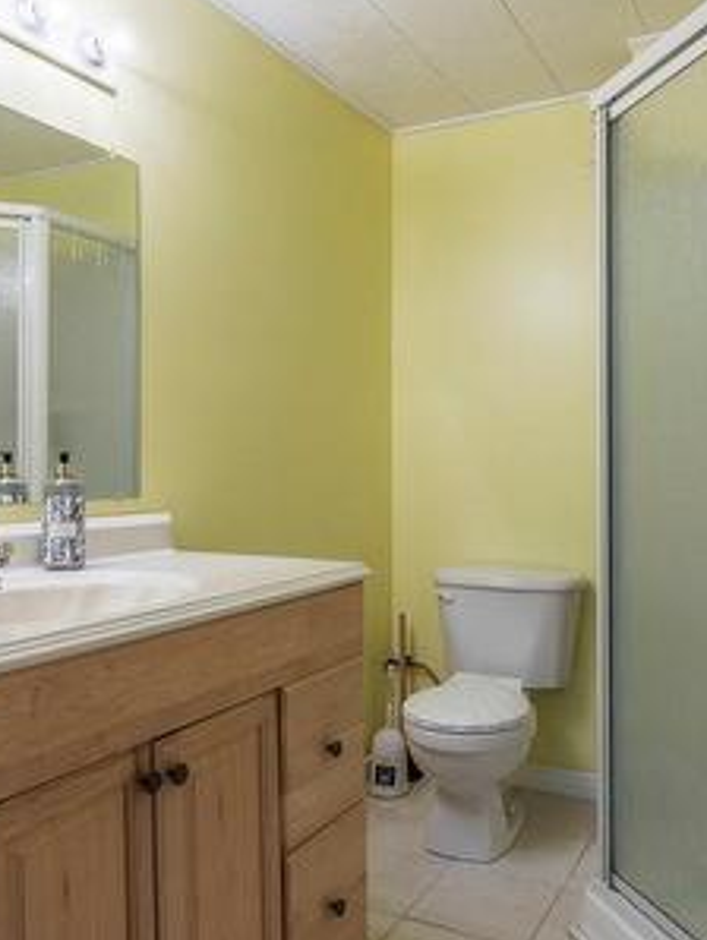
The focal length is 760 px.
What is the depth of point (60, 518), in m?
1.425
